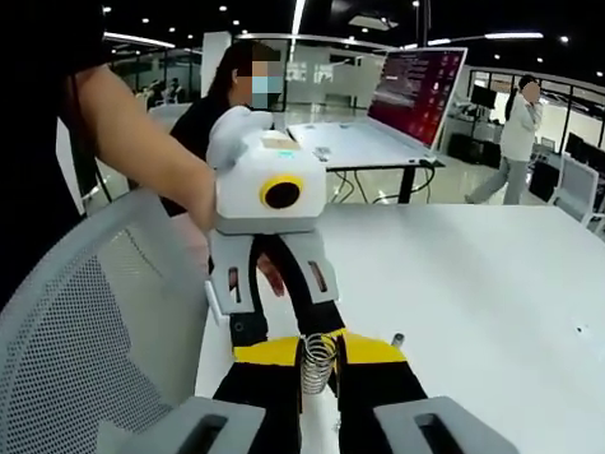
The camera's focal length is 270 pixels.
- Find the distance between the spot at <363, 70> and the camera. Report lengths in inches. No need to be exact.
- 199 in.
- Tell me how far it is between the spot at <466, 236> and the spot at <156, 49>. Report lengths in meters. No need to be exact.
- 6.40 m.
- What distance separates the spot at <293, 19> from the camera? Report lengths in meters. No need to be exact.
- 4.33 m.
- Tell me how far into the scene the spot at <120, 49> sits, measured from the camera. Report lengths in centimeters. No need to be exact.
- 396 cm.
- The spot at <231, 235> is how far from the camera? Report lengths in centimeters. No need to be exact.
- 19 cm.
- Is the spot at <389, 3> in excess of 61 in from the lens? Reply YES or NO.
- YES.
